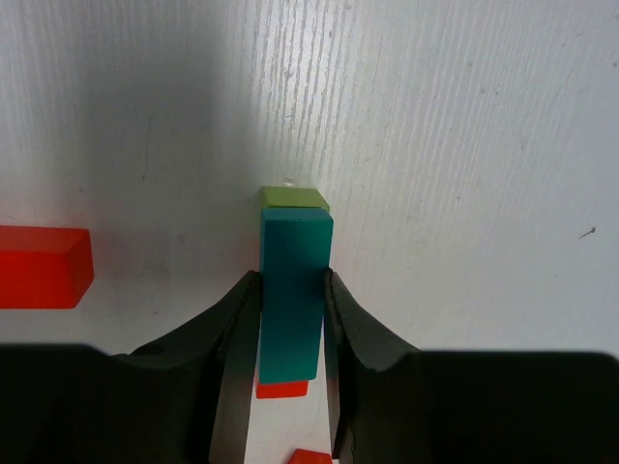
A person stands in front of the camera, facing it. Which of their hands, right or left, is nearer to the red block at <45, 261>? right
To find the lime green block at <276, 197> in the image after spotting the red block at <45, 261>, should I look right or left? right
